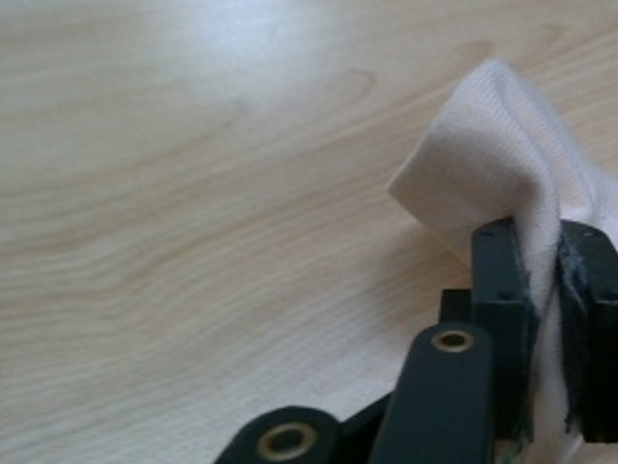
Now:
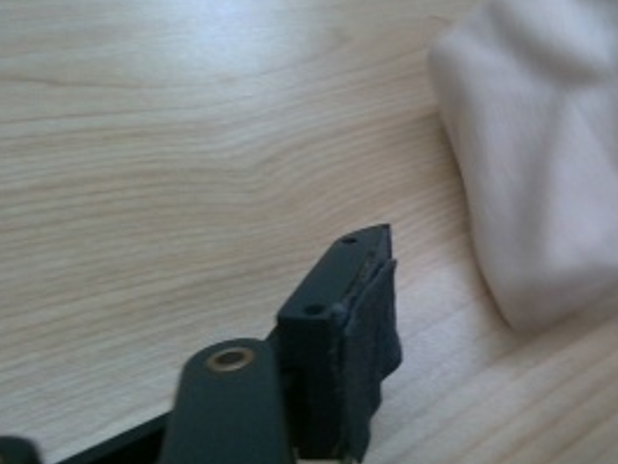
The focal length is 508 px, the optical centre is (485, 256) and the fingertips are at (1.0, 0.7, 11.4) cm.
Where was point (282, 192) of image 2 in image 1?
[149, 315]
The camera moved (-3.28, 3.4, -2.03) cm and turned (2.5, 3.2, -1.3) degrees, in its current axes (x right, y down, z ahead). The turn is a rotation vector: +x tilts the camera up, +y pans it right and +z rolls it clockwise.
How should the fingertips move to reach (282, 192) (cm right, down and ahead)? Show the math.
Match in image 1: (149, 315)
Lens distortion: small
Corrected for the turn = (149, 315) rotated by (-2.5, -3.2, 1.3) degrees = (103, 332)
Shift in x = 103 − 282 = -179 px
Pixels from centre = 103 − 485 = -382 px
Depth = (focal length × move right − pixels from centre × move ahead) ÷ shift = (508 × (-3.28) − (-382) × (-2.03)) ÷ (-179) = (-1666.24 − 775.46) ÷ (-179) = -2441.7 ÷ (-179) = 13.6 cm
Right of the camera = (x − centre x) × depth ÷ focal length = (282 − 485) × 13.6 ÷ 508 = -5.4 cm
Down from the camera = (y − centre y) × depth ÷ focal length = (192 − 256) × 13.6 ÷ 508 = -1.7 cm
From the fingertips = (right, down, depth) − fingertips = (-5.4, -1.7, 13.6) − (1.0, 0.7, 11.4) = (-6.4, -2.4, 2.2) cm
If I closed now, would that point be between the fingertips? no
